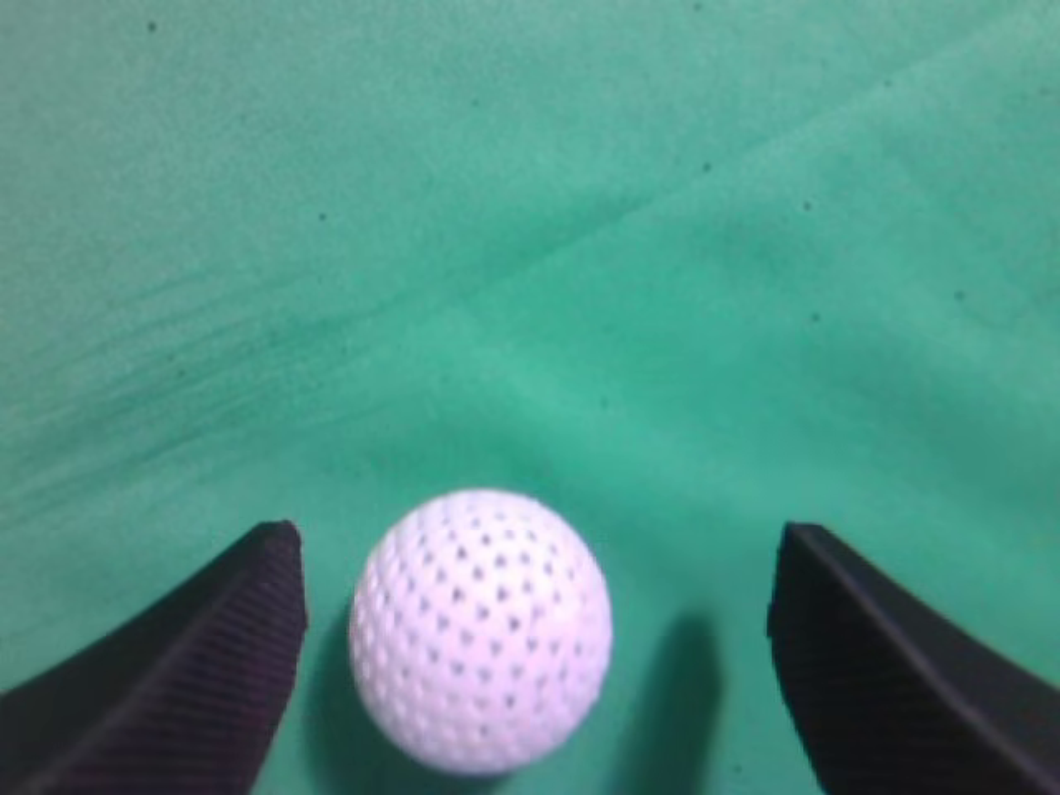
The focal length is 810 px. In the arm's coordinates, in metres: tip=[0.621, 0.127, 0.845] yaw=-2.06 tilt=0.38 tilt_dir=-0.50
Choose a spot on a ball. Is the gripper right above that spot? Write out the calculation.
Ball: at (481, 616)
Spot straight below the gripper: (546, 584)
Offset right in the image ≈ -0.009 m
Offset up in the image ≈ -0.002 m
Image right, in the arm's axes = (cos(yaw), sin(yaw)) = (cos(-2.06), sin(-2.06)) = (-0.470, -0.883)
Image up, in the arm's axes = (-sin(yaw), cos(yaw)) = (0.883, -0.470)
Move = offset right * image right + offset up * image up = -0.009 * (-0.470, -0.883) + (-0.002) * (0.883, -0.470) = (0.002, 0.009) m
New position = tip + move = (0.621, 0.127) + (0.002, 0.009) = (0.623, 0.136) m
Length of the move = sqrt(0.002^2 + 0.009^2) = 0.009 m
Lined up (within 0.02 m)? 0.009 < 0.02, so yes
